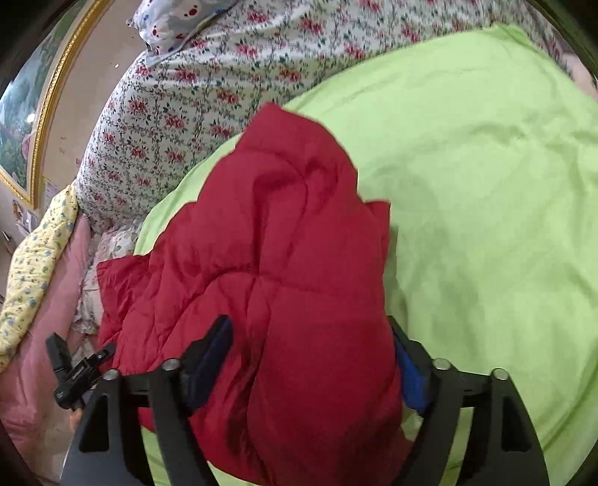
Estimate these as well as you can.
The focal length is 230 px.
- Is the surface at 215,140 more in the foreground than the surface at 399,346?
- Nope
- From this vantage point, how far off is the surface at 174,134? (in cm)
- 44.6 centimetres or so.
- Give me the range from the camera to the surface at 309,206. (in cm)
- 14.1 centimetres.
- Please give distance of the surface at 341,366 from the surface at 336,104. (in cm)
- Around 40.3 centimetres, point to point.
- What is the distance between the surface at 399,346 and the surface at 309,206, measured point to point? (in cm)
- ~9.5 centimetres
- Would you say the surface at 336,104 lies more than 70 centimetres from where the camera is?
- Nope
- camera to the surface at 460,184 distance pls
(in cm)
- That's 16.7 centimetres.
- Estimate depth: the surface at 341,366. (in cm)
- The camera is 8.9 centimetres from the surface at 341,366.
